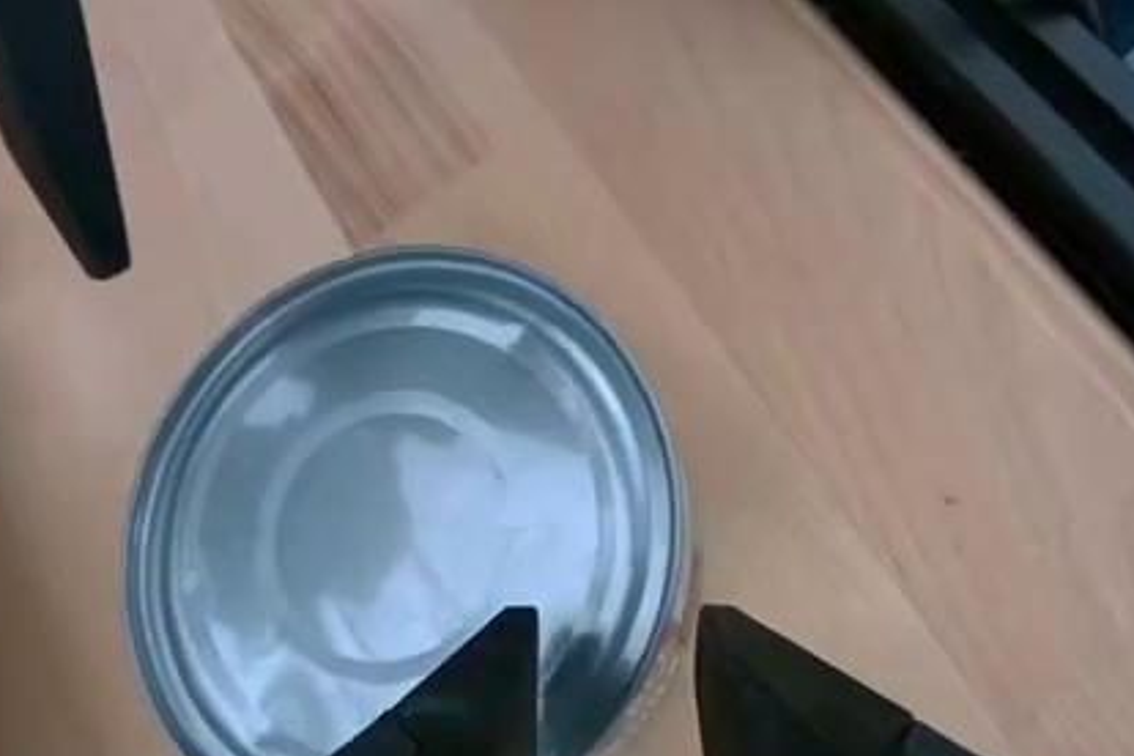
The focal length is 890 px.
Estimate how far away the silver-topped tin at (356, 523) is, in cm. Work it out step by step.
Actual size: about 8.4 cm
Opposite edges: (128, 536), (685, 505)
Size in the image = sqrt((685 - 128)^2 + (536 - 505)^2) = 558 px
Distance = focal length * actual size / size in the image = 890 * 8.4 / 558 = 13.4 cm
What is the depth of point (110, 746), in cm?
17.1
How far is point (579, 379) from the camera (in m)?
0.127
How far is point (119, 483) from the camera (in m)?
0.184
